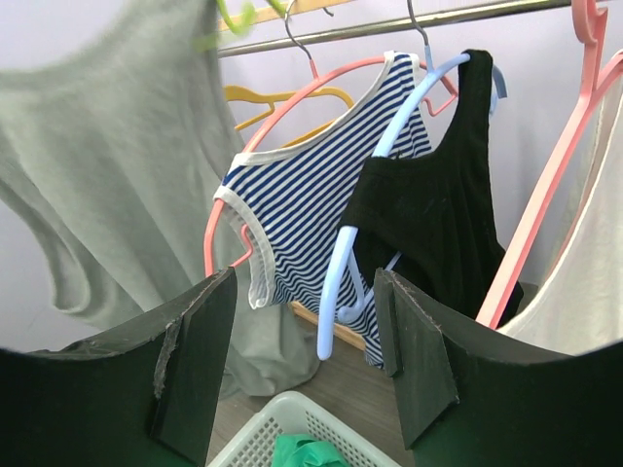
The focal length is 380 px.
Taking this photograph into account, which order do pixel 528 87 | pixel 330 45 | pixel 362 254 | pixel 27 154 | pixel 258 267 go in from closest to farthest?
pixel 362 254, pixel 27 154, pixel 258 267, pixel 528 87, pixel 330 45

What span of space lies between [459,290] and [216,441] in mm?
522

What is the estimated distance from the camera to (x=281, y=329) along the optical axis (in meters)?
0.604

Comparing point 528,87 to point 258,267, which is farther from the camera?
point 528,87

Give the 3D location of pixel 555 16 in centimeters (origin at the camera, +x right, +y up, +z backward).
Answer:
(30.7, 27.5, -47.7)

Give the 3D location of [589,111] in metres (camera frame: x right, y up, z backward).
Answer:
(0.180, 0.079, -0.245)

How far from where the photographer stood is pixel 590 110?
24.6cm

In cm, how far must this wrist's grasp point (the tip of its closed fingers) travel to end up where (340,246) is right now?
10.0

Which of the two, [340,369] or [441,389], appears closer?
[441,389]

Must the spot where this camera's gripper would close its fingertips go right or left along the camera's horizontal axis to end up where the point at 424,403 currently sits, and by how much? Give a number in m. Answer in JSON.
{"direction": "right", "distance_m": 0.029}

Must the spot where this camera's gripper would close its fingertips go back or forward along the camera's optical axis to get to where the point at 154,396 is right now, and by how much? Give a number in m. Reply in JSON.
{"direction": "back", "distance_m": 0.074}

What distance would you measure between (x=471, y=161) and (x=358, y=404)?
453mm

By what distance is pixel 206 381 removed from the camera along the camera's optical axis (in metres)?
0.111

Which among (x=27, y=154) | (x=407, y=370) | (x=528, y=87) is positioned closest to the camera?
(x=407, y=370)

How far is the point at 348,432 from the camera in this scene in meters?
0.506

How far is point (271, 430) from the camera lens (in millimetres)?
570

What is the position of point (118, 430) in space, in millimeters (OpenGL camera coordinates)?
(-34, -34, -65)

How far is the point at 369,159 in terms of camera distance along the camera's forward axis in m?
0.266

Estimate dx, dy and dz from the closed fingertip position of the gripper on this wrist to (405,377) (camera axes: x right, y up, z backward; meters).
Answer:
(0.029, -0.023, 0.041)

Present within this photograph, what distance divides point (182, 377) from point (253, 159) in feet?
0.986

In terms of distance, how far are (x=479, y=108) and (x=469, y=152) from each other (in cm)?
4.4

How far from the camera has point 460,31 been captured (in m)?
0.554

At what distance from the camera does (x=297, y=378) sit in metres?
0.694

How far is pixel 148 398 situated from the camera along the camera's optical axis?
73mm

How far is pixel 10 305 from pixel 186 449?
80.9 centimetres

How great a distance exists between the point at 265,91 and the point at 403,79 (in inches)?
19.38

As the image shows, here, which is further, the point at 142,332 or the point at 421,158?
the point at 421,158
